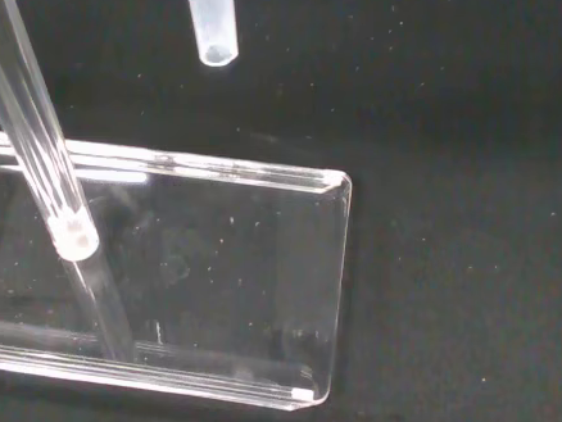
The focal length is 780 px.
- I need the actual distance from the post at (19, 121) to the base plate at (225, 263), not the on-screen one. Reply in plain English.
- Going straight from the post at (19, 121) to the base plate at (225, 263) covers 98 mm.
- Let me know the depth of the post at (19, 121). Reply in plain English.
- The z-distance from the camera to the post at (19, 121) is 225 mm.
- What's the range from the camera to the base plate at (225, 263)? Reply in plain English.
- The camera's distance to the base plate at (225, 263) comes out to 292 mm.
- Need the closer of the point at (64, 209) and the point at (262, 203) to the camera. Reply in plain English.
- The point at (64, 209) and the point at (262, 203) differ in depth, and the closer of them is the point at (64, 209).
